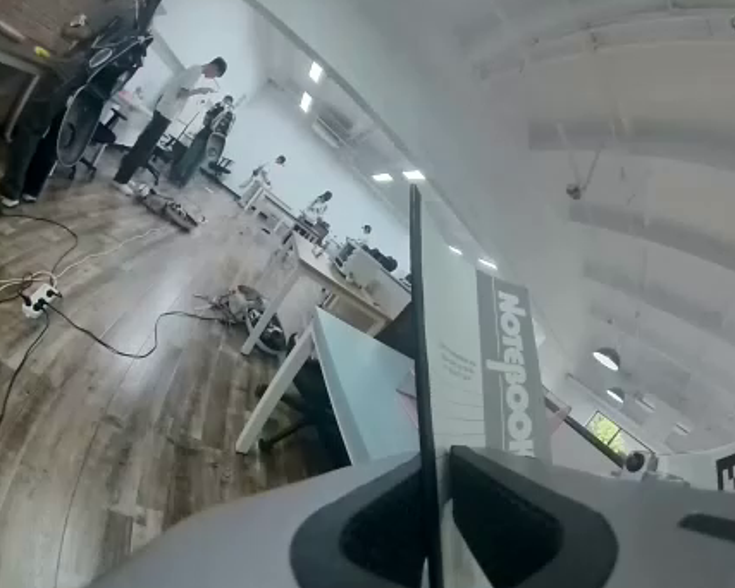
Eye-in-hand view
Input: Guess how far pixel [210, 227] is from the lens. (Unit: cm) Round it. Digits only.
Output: 332
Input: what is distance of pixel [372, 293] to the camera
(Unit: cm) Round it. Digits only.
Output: 233
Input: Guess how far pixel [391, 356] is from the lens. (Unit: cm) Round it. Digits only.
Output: 102
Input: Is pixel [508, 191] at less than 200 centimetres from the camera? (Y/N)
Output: N.
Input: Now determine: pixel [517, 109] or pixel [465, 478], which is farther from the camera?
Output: pixel [517, 109]
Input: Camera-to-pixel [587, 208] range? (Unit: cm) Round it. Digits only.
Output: 276
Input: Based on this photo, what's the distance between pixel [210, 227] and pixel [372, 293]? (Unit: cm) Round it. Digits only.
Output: 248
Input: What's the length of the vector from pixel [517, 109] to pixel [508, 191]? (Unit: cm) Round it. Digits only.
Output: 108
